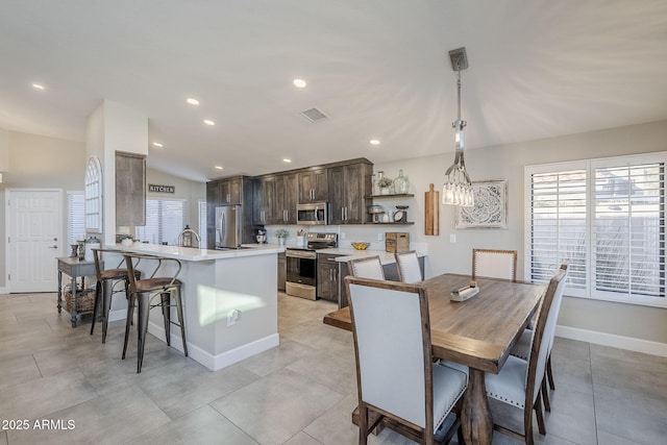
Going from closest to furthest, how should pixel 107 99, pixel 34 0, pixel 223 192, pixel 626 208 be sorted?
1. pixel 34 0
2. pixel 626 208
3. pixel 107 99
4. pixel 223 192

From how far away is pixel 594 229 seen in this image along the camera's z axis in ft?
10.9

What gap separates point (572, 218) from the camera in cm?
344

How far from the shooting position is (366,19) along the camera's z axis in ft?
6.76

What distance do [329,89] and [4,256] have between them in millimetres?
7134

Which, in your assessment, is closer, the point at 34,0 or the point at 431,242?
the point at 34,0

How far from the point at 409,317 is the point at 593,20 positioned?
2132 millimetres

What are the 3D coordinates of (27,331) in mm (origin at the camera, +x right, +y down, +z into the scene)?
(-3749, 1341, 3670)

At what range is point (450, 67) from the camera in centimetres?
246

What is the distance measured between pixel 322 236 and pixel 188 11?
4.16 meters

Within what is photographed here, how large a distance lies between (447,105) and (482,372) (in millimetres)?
2526

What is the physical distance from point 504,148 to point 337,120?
222cm

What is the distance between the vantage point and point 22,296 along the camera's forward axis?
554cm

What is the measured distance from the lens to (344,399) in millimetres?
2271

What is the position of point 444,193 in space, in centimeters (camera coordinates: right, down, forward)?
(88, -23, 238)

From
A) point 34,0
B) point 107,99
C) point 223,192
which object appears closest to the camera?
point 34,0

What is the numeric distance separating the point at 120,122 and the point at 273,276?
308 centimetres

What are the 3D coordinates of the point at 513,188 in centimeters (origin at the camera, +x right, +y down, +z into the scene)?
(232, -44, 386)

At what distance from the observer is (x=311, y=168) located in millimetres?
5727

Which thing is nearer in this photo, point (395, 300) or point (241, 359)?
point (395, 300)

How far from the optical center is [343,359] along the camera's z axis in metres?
2.96

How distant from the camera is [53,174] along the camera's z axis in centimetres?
602

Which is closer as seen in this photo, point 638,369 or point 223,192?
point 638,369
